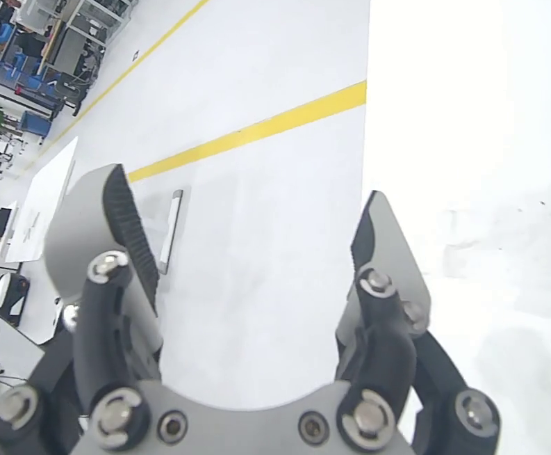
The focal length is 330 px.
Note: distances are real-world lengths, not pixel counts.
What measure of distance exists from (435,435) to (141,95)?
308.6 cm

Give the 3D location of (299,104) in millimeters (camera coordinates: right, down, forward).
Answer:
(104, -530, 1401)

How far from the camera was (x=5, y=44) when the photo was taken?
3.974 m

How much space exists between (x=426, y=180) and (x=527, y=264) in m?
0.117

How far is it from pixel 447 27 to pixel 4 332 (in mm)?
1905

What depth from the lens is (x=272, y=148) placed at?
143.8cm

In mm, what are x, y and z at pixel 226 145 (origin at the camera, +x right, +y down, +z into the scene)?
(-247, -416, 1658)

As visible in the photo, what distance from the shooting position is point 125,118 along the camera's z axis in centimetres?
278.6

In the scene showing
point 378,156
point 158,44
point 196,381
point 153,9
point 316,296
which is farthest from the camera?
point 153,9

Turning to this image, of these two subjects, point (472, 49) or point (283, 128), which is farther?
point (283, 128)

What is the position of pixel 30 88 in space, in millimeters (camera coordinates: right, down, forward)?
(-3476, -1961, 4176)

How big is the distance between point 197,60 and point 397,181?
7.164 ft

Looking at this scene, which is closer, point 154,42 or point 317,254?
point 317,254

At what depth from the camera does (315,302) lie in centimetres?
113.8

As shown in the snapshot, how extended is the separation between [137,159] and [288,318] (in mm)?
1761

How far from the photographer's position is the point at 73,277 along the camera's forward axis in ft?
0.291

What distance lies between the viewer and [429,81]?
1.230ft

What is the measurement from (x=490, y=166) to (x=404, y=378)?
12.14 inches

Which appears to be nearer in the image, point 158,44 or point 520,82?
point 520,82

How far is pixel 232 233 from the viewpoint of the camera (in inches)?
57.91

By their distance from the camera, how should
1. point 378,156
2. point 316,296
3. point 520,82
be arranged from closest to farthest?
point 520,82
point 378,156
point 316,296

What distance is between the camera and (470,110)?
13.36 inches

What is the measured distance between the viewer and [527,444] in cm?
25.3
